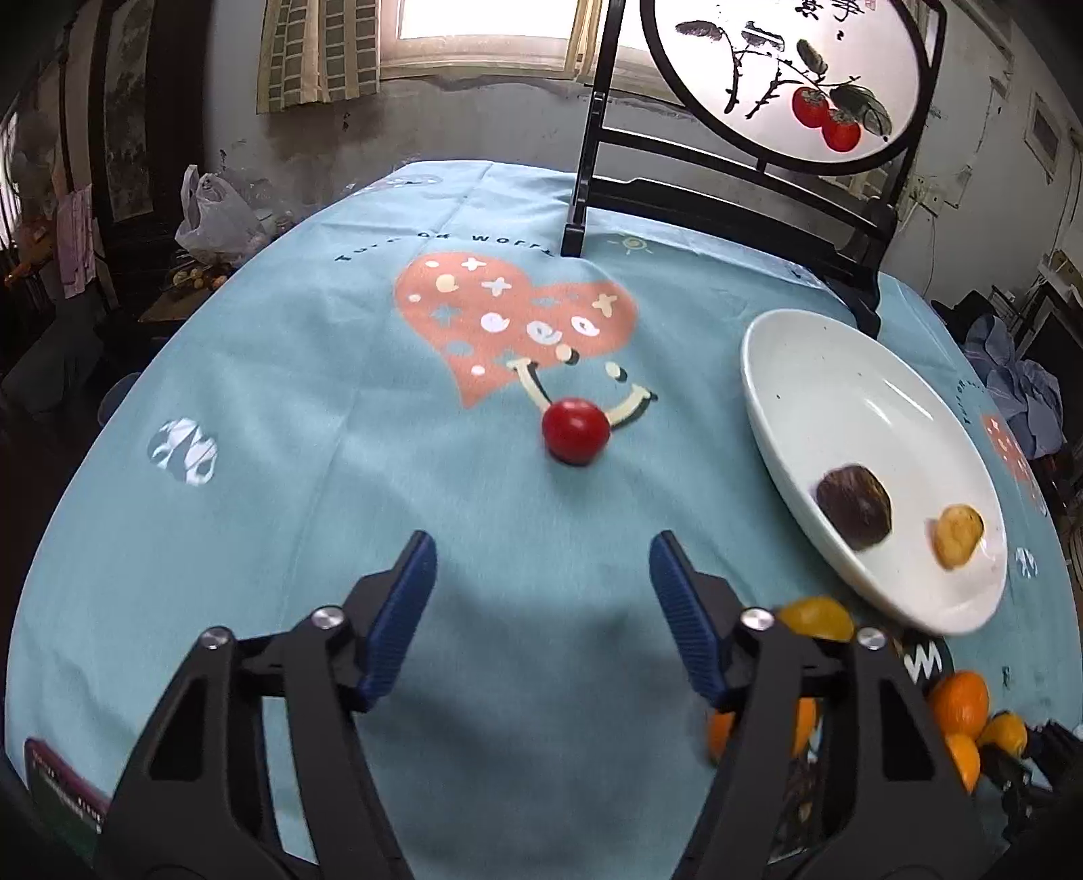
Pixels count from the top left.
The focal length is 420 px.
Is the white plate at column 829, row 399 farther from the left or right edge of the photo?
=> left
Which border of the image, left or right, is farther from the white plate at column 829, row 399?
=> left
